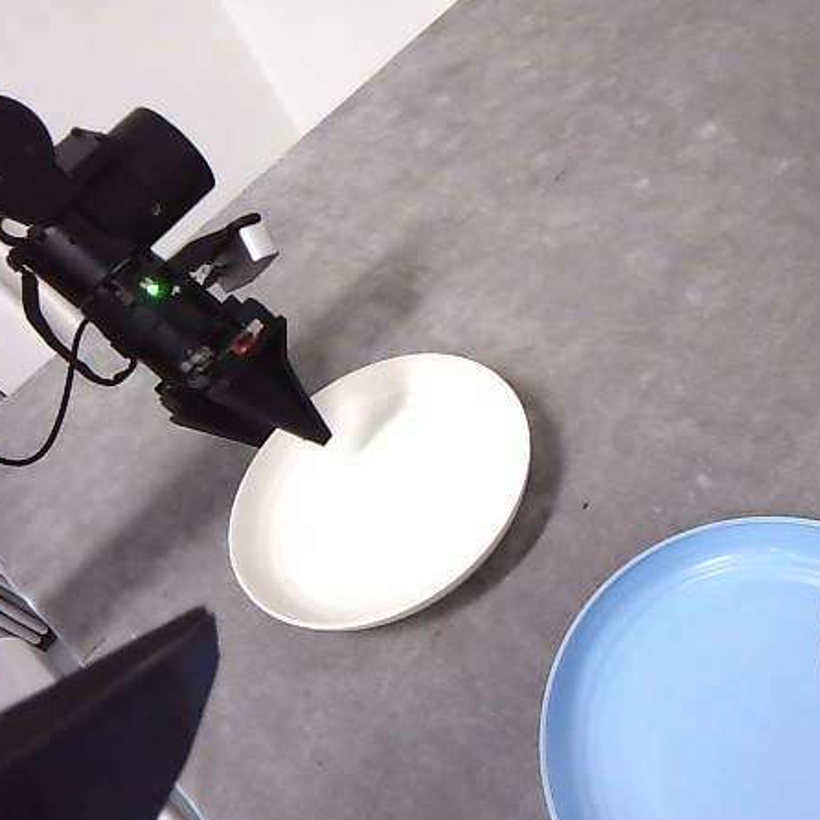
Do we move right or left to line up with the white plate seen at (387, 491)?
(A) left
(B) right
(A)

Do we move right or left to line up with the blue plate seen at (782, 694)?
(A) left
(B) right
(B)

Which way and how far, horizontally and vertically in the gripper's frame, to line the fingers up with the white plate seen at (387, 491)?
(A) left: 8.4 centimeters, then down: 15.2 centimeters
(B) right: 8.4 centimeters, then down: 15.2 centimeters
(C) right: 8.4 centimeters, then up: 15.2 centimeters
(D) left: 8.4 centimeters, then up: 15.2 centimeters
(A)

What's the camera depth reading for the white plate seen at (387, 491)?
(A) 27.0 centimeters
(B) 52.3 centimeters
(B)

